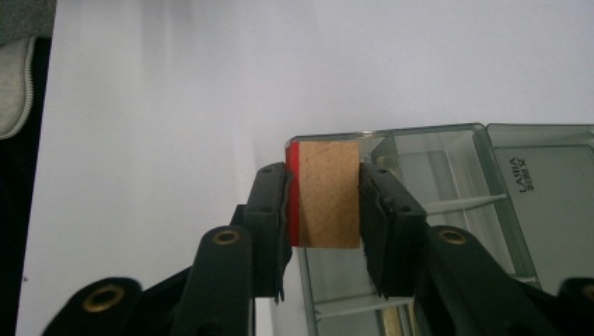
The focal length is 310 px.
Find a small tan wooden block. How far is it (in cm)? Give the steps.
Pixel: (328, 158)
Edges: (329, 142), (329, 247)
Size in pixels = 247 - 142 = 105 px
Real size ≈ 3.0 cm
Depth = focal length × real size / size in pixels = 310 × 3.0 / 105 = 8.9 cm
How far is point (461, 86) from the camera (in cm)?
25.8
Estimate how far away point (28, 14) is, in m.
0.794
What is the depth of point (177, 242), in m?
0.193
